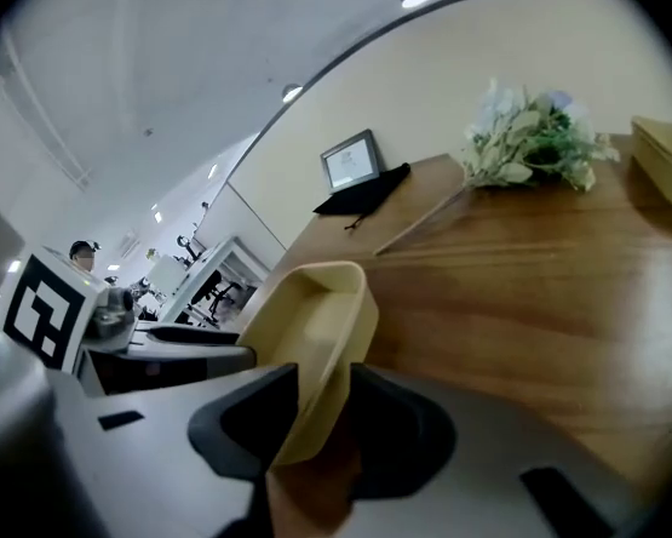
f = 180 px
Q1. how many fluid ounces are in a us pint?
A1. there are 16 us fluid ounces in a us pint.

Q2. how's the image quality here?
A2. it's a bit soft and distorted by a wide-angle lens, with dark corners and some glare on the table.

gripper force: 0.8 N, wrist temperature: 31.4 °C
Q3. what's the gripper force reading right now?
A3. 0.8 N

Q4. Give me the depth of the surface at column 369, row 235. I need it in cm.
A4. That's 25.1 cm.

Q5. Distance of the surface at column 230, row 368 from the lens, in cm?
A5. 11.3 cm from the camera.

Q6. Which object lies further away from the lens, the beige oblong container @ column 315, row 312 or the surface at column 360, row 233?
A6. the surface at column 360, row 233

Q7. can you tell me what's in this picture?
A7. a gripper is at a pale yellow container on a shiny wooden table, with a bunch of artificial-looking flowers, a small framed picture and a black cloth item further back, and an office-like room beyond.

